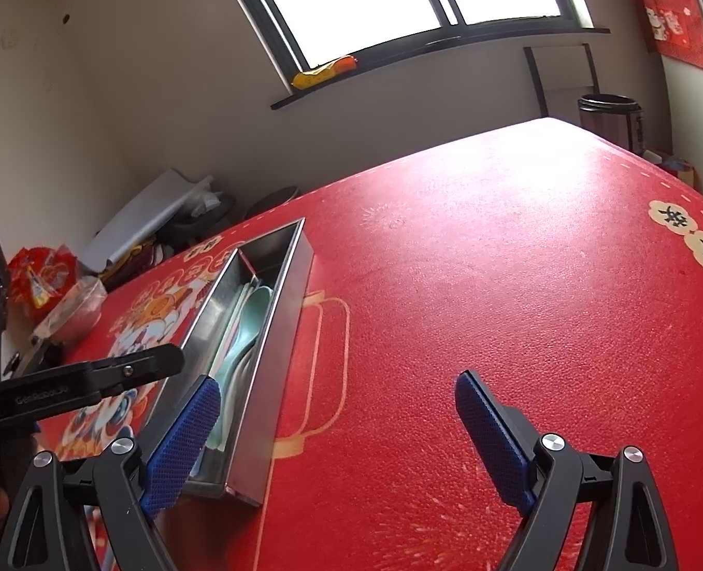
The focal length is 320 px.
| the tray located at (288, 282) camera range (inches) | 10.3 |
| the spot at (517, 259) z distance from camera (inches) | 8.6 |
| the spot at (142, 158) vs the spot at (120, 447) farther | spot at (142, 158) |
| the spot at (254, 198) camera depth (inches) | 51.0 |
